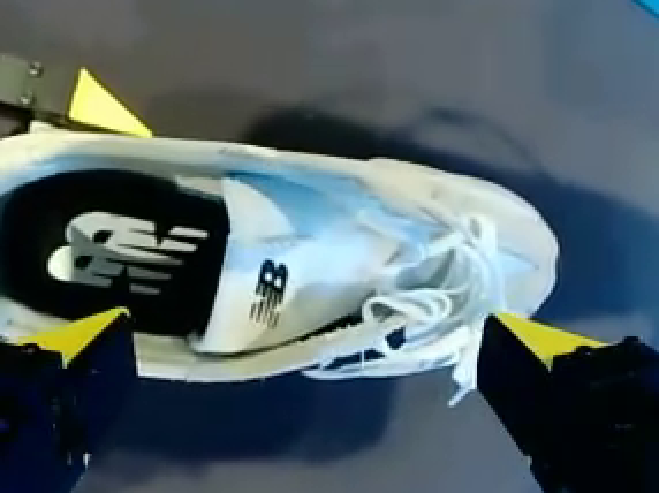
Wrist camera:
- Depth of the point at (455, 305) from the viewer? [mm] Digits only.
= 180
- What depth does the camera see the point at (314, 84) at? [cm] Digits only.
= 24.4
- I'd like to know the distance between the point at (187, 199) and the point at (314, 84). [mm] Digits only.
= 102
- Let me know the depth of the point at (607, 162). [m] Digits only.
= 0.345
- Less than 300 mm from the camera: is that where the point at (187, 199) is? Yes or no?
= Yes
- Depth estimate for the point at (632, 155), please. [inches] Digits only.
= 14.2
